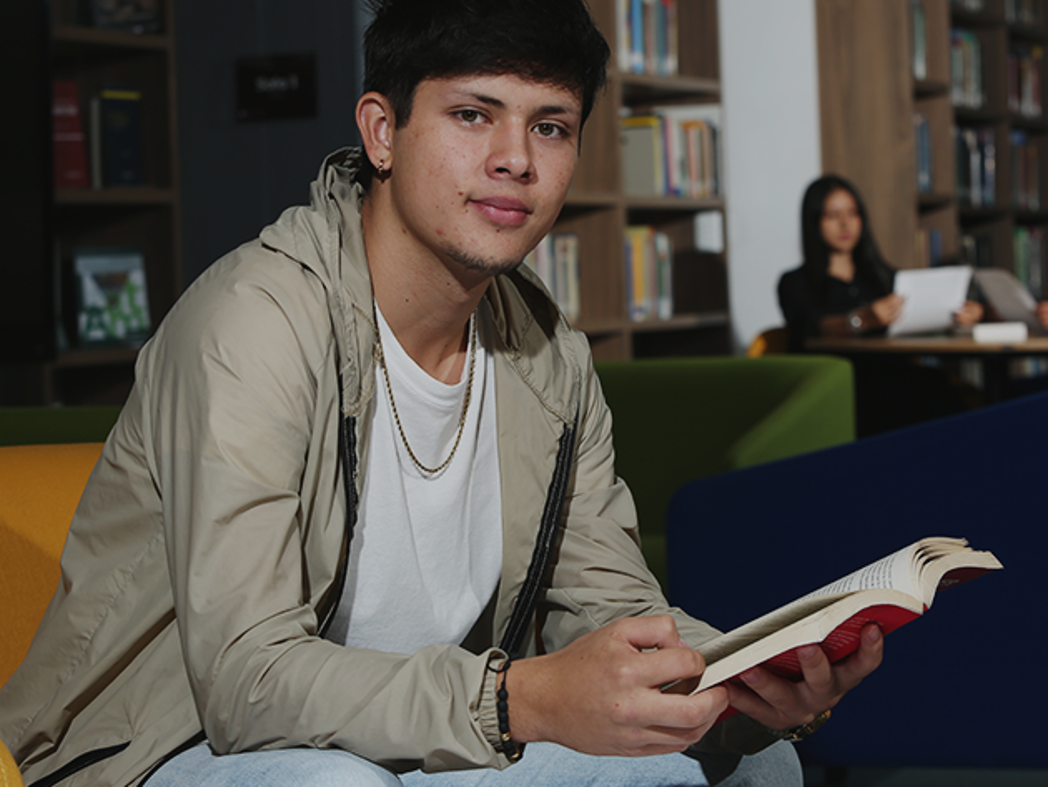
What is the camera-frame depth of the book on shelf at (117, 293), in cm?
362.7
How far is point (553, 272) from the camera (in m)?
4.762
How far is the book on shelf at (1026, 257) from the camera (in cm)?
705.5
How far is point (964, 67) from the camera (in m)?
6.484
